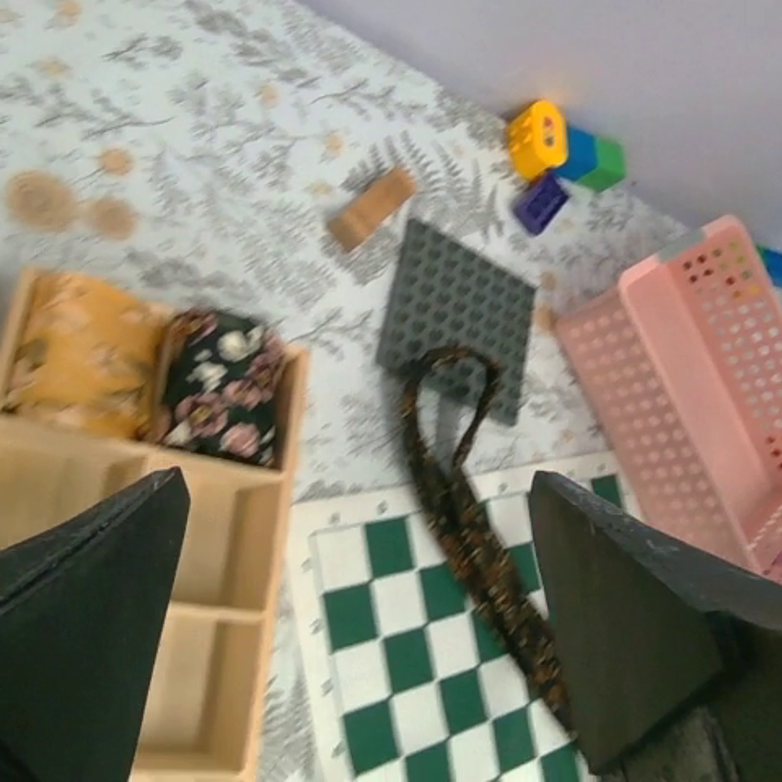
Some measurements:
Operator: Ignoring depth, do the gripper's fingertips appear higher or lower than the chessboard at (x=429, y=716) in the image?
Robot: Higher.
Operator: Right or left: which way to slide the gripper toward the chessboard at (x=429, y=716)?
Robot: right
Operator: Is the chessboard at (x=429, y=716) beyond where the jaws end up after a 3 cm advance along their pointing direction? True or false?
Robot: True.
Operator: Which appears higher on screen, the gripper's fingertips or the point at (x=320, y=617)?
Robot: The gripper's fingertips.
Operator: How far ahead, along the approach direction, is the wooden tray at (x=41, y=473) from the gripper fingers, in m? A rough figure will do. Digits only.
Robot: 0.13
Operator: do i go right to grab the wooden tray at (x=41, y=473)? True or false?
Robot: False.
